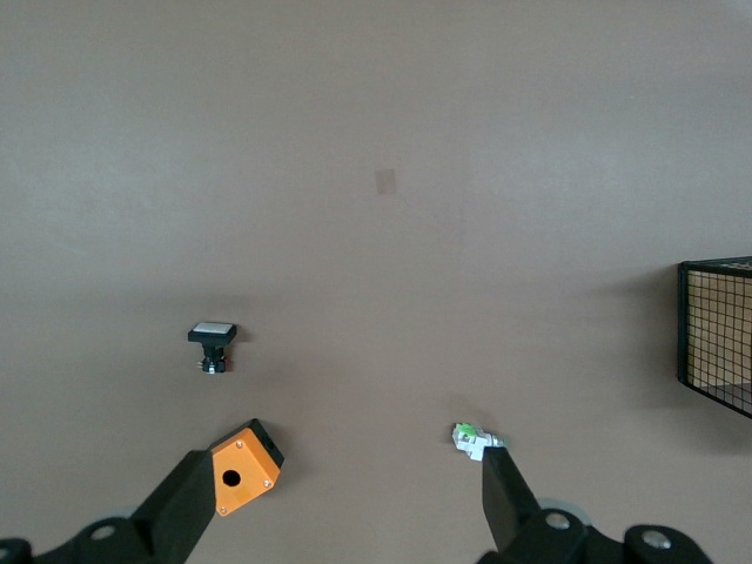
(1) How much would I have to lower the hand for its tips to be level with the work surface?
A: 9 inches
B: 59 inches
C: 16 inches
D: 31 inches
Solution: C
